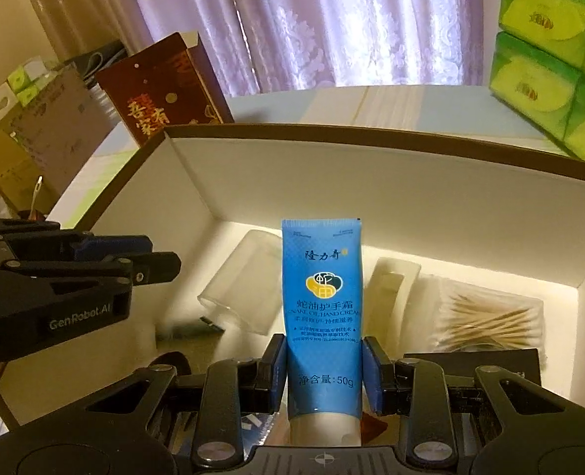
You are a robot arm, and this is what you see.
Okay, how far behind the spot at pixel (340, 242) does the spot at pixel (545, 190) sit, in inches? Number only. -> 0.9
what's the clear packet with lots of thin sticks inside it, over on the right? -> a bag of cotton swabs
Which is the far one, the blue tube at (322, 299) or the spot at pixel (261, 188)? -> spot at pixel (261, 188)
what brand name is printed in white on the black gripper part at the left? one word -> genrobot.ai
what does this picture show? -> a black gripper is holding a blue tube of hand cream over a white bin with a few small items in it, with some boxes and a curtain behind.
